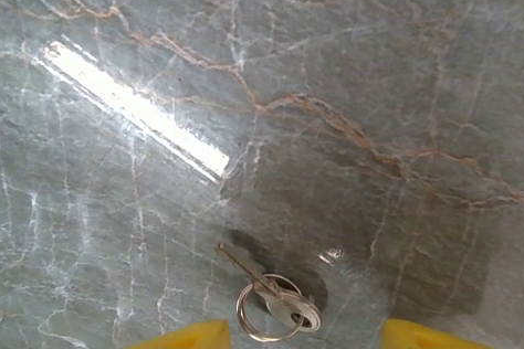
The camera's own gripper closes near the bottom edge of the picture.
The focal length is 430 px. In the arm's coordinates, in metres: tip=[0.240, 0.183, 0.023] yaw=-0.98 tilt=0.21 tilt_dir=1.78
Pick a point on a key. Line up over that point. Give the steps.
Key: at (269, 300)
Where the gripper would land: (312, 315)
Gap right in the picture ≈ -0.011 m
Gap up in the picture ≈ 0.002 m
Picture right, in the arm's axes = (cos(yaw), sin(yaw)) = (cos(-0.98), sin(-0.98)) = (0.557, -0.830)
Picture up, in the arm's axes = (-sin(yaw), cos(yaw)) = (0.830, 0.557)
Move = gap right × picture right + gap up × picture up = -0.011 × (0.557, -0.830) + 0.002 × (0.830, 0.557) = (-0.004, 0.010) m
Target = tip + move = (0.240, 0.183) + (-0.004, 0.010) = (0.236, 0.193) m
Length of the move = √((-0.004)² + 0.010²) = 0.011 m
Lined up before the move (within 0.02 m)? 0.011 < 0.02, so yes
